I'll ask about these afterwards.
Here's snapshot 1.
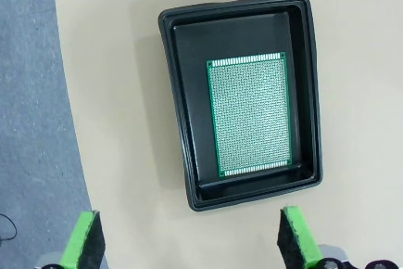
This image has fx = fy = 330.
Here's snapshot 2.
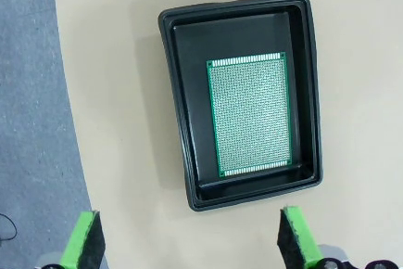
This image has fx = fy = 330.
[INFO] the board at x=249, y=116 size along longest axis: 0.12 m.
